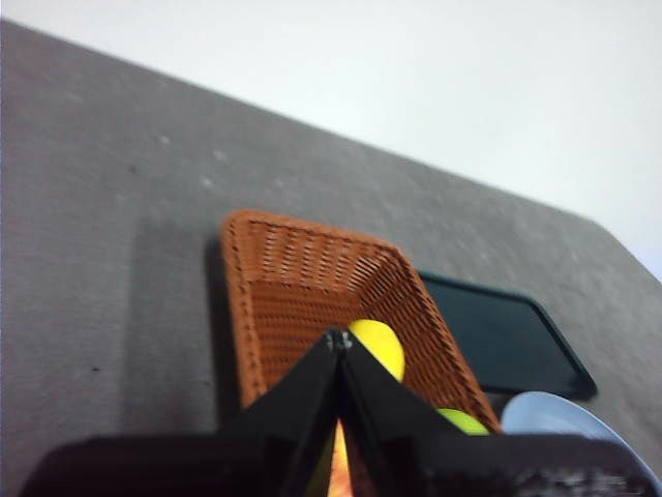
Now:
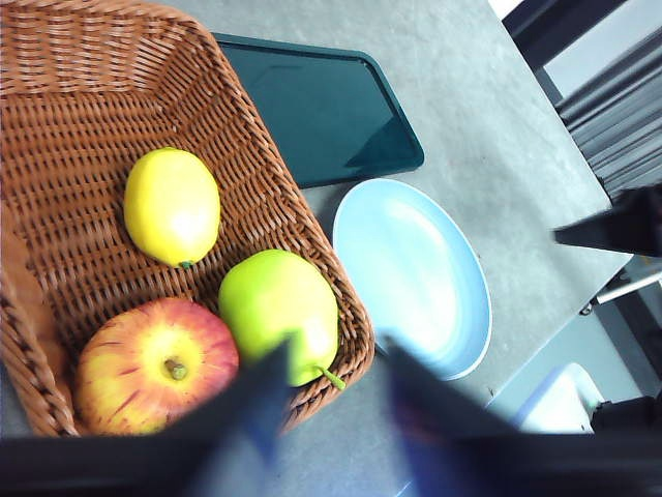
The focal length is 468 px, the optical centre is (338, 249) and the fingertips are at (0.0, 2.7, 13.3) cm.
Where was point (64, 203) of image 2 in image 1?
[290, 352]
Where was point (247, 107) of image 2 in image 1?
[430, 305]
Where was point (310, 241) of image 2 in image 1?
[480, 417]
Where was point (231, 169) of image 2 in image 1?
[414, 350]
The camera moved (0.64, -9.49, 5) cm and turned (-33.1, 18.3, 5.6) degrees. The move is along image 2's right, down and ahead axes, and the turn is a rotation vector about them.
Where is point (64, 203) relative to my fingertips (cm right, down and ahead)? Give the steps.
Match in image 1: (290, 352)
Lens distortion: small
Without the rotation = (290, 352) rotated by (33.1, -18.3, -5.6) degrees = (116, 80)
Shift in y = 80 - 203 = -123 px
Pixels from centre = 80 - 249 = -169 px
Depth = (focal length · move down - pixels from centre · move ahead) / shift = (468 · (-9.49) - (-169) · 5) / (-123) = (-4441.32 - (-845)) / (-123) = -3596.32 / (-123) = 29.2 cm
Right of the camera ≈ -16.9 cm
Down from the camera ≈ -2.8 cm
Offset = (right, down, depth) - fingertips = (-16.9, -2.8, 29.2) - (0.0, 2.7, 13.3) = (-16.9, -5.5, 15.9) cm
Between the fingers? no
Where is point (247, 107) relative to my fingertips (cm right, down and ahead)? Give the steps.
Match in image 1: (430, 305)
Lens distortion: small
Without the rotation = (430, 305) rotated by (33.1, -18.3, -5.6) degrees = (267, 14)
Shift in y = 14 - 107 = -93 px
Pixels from centre = 14 - 249 = -235 px
Depth = (focal length · move down - pixels from centre · move ahead) / shift = (468 · (-9.49) - (-235) · 5) / (-93) = (-4441.32 - (-1175)) / (-93) = -3266.32 / (-93) = 35.1 cm
Right of the camera = (x - centre x) · depth / focal length = (247 - 338) · 35.1 / 468 = -6.8 cm
Down from the camera = (y - centre y) · depth / focal length = (107 - 249) · 35.1 / 468 = -10.7 cm
Offset = (right, down, depth) - fingertips = (-6.8, -10.7, 35.1) - (0.0, 2.7, 13.3) = (-6.8, -13.4, 21.8) cm
Between the fingers? no
